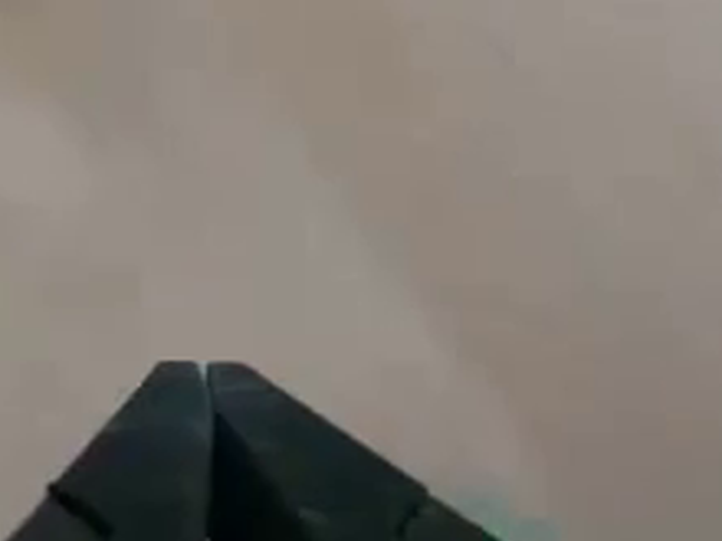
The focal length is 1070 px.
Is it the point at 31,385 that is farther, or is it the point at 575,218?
the point at 575,218

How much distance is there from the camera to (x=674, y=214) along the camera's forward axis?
16.7 cm

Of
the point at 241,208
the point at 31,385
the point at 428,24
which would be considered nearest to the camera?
the point at 31,385

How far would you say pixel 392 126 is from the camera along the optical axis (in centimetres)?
16.9

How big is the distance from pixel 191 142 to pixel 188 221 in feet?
0.049

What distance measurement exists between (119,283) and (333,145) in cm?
4.0

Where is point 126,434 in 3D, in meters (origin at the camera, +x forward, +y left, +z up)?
(0.085, 0.019, -0.013)

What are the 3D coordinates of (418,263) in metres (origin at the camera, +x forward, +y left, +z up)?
(0.156, -0.007, 0.001)

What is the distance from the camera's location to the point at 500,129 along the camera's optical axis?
0.563 ft

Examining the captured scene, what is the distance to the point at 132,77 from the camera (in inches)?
6.63

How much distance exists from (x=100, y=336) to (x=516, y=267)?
2.32 inches

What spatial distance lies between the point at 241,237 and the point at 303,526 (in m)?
0.085

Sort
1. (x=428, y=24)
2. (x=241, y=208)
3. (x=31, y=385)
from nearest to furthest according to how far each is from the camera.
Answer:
(x=31, y=385) < (x=241, y=208) < (x=428, y=24)

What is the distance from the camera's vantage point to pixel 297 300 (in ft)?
0.492

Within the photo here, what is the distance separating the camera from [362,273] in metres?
0.154

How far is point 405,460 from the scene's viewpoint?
0.139 m

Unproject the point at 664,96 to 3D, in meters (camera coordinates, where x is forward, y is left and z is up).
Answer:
(0.180, -0.045, 0.027)

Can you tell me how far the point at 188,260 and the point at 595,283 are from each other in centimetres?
5.6

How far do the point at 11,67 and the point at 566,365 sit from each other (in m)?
0.095

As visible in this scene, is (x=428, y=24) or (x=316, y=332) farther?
(x=428, y=24)

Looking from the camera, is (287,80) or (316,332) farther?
(287,80)

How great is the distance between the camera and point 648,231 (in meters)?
0.164

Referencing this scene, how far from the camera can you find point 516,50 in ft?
0.595
